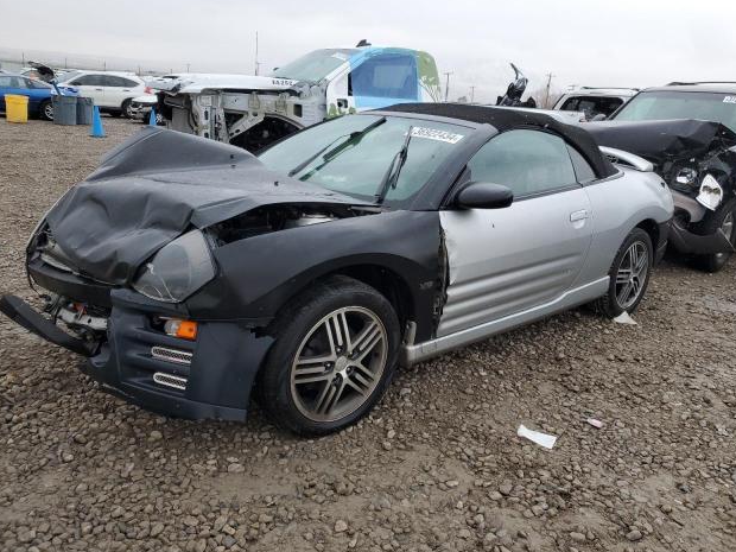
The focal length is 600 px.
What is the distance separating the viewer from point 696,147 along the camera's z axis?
18.6 feet

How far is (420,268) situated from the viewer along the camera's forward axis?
9.24ft

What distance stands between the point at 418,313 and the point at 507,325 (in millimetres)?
769

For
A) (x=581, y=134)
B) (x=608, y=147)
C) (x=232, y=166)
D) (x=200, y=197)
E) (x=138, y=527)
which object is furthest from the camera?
(x=608, y=147)

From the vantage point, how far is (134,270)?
2349 millimetres

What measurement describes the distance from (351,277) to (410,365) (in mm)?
564

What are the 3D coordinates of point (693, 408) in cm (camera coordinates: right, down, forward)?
(180, 73, 330)

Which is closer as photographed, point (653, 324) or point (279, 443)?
point (279, 443)

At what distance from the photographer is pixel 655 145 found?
577 centimetres

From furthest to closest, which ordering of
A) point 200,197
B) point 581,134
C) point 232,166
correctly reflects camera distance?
point 581,134, point 232,166, point 200,197

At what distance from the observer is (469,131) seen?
3.30 meters

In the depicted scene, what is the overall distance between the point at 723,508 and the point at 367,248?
185 cm

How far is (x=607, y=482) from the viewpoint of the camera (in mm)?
2595

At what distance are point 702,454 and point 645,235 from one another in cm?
195

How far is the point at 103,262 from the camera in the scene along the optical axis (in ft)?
7.99

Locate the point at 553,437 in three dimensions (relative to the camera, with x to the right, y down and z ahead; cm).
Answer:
(91, 79, 292)

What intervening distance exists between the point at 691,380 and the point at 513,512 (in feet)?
6.30

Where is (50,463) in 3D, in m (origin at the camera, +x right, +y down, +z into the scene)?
(-1.27, 0.75, 2.41)

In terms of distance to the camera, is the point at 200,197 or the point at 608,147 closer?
the point at 200,197

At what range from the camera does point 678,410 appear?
3.27 m

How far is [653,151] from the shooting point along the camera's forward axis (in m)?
5.79

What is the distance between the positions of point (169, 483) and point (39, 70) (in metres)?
20.4

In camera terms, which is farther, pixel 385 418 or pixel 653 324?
pixel 653 324
